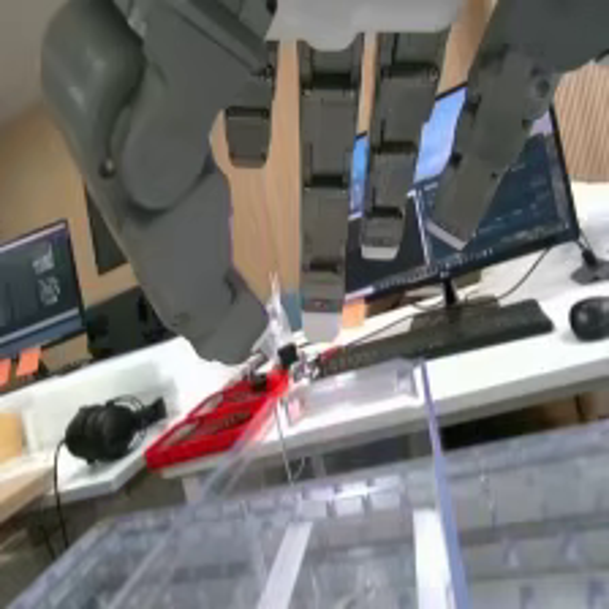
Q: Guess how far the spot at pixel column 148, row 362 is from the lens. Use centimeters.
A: 92.6 cm
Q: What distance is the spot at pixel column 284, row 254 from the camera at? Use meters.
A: 2.779 m
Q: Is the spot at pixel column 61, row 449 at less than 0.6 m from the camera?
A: No
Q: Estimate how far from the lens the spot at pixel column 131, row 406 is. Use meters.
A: 0.940 m
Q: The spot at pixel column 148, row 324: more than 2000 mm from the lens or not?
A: No
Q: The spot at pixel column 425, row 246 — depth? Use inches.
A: 34.5 in
